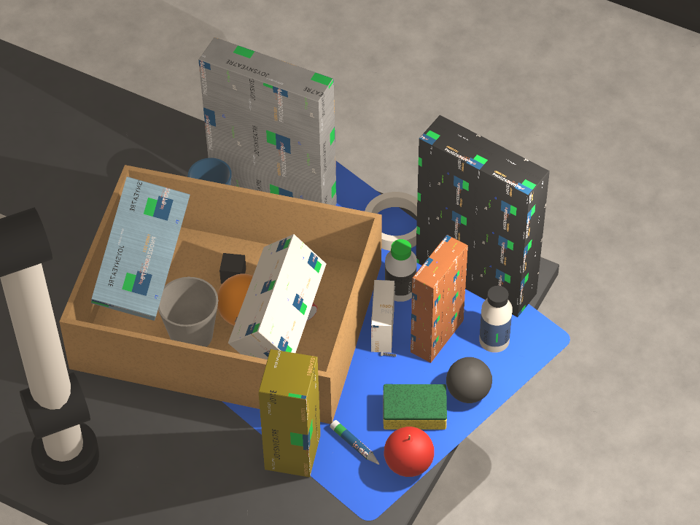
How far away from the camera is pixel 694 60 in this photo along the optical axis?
14.056 ft

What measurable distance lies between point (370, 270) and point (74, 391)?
499mm

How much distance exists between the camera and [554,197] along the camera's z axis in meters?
4.07

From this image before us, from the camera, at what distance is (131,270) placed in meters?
2.96

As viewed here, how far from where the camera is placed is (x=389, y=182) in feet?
13.43

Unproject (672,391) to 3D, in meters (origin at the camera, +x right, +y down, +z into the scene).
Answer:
(0.593, 0.237, 3.789)

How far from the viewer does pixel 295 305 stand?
297.7 centimetres

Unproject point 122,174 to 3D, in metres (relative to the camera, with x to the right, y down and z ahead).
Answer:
(-0.343, -0.132, 3.105)

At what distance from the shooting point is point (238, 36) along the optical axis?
14.238 ft

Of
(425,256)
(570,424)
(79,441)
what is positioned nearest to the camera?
(79,441)

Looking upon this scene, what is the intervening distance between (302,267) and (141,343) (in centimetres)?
26.6

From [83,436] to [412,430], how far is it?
1.533 feet

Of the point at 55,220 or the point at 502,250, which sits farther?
the point at 55,220

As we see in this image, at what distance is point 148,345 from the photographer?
2931 millimetres

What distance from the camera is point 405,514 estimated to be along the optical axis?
2.88 m

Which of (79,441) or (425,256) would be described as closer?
(79,441)

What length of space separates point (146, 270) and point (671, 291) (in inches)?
51.98
